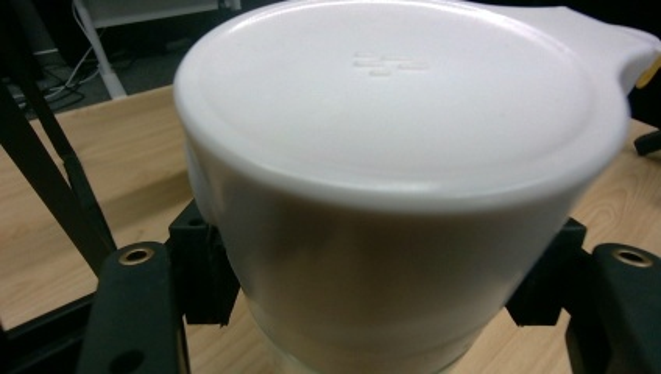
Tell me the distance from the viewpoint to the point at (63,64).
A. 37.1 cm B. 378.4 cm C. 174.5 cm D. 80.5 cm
C. 174.5 cm

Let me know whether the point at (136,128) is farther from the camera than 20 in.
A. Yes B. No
B. No

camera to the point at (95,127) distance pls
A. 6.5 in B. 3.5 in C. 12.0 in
C. 12.0 in

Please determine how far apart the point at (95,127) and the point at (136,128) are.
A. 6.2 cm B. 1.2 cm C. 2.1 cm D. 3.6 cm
D. 3.6 cm

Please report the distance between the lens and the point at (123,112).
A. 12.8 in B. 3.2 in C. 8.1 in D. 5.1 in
A. 12.8 in

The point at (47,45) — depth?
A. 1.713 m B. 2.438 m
A. 1.713 m

